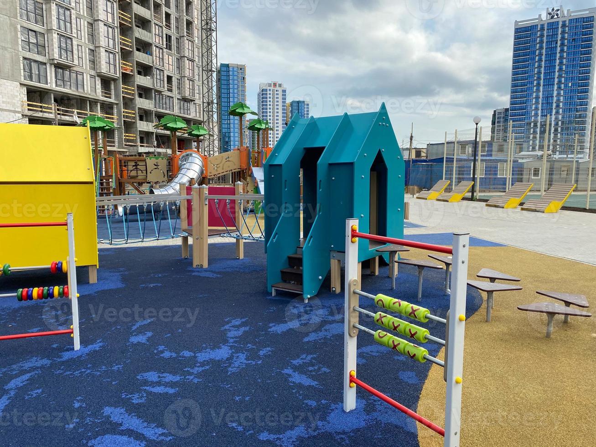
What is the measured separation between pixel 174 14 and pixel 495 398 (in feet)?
169

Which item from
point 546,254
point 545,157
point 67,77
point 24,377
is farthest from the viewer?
point 67,77

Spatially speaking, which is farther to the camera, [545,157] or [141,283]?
[545,157]

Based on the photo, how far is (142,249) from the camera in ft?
31.2

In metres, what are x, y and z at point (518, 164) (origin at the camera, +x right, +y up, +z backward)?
(11.91, 3.16, -22.11)

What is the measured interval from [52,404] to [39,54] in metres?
36.2

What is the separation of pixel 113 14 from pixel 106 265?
37.7 m

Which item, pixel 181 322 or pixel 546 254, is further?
pixel 546 254

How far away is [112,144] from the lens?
37875 millimetres

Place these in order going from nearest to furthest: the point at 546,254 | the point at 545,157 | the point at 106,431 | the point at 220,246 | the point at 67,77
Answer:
1. the point at 106,431
2. the point at 546,254
3. the point at 220,246
4. the point at 545,157
5. the point at 67,77

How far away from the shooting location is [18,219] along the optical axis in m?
6.11

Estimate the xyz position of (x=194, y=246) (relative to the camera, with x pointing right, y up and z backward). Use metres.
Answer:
(-1.90, -0.42, -7.53)

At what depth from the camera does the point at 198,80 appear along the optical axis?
5009 centimetres

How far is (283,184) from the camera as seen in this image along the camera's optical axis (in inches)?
235

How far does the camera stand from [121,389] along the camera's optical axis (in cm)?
321

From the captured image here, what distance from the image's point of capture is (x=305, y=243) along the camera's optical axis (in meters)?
5.41

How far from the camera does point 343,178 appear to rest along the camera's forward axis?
556cm

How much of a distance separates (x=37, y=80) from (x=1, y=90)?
3.52 m

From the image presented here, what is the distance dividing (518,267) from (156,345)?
627 cm

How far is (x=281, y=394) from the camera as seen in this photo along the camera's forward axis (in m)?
3.13

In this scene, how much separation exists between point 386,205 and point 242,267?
2.87 meters

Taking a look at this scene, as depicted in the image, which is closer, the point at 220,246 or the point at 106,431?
the point at 106,431

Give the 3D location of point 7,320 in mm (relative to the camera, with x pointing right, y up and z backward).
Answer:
(-3416, -1138, -4809)
